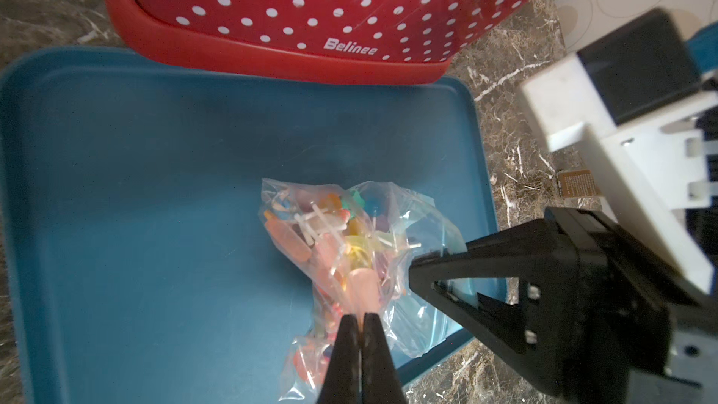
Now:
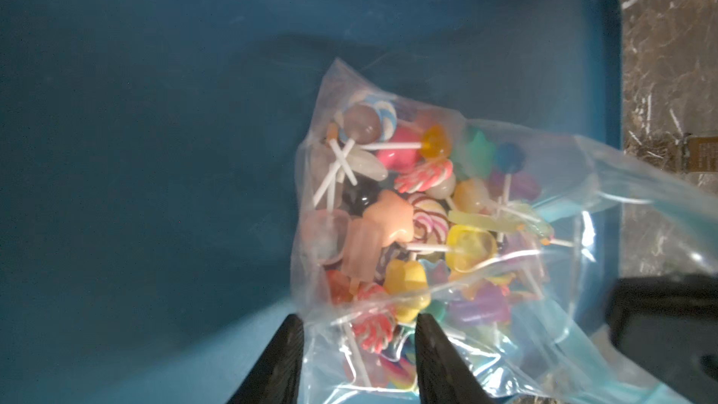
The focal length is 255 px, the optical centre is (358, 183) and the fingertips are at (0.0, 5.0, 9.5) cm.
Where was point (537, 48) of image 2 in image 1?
[417, 129]
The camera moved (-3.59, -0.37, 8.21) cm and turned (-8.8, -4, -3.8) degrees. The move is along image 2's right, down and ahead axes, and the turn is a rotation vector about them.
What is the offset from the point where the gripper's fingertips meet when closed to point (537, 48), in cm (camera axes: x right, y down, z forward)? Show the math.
Same point in image 1: (417, 129)
Lens distortion: small
Without the rotation = (417, 129) rotated by (8.8, 4, 3.8) degrees = (444, 90)
Parallax in x = 444 − 537 = -93 px
Pixels from centre = 444 − 358 = 86 px
Depth = (focal length × move right − pixels from centre × move ahead) ÷ parallax = (255 × (-3.59) − 86 × 8.21) ÷ (-93) = (-915.45 − 706.06) ÷ (-93) = -1621.51 ÷ (-93) = 17.4 cm
Right of the camera ≈ 12.3 cm
Down from the camera ≈ -8.6 cm
Offset = (right, down, depth) − fingertips = (12.3, -8.6, 17.4) − (0.0, 5.0, 9.5) = (12.3, -13.6, 7.9) cm
Would closing now pinch that exact spot? no
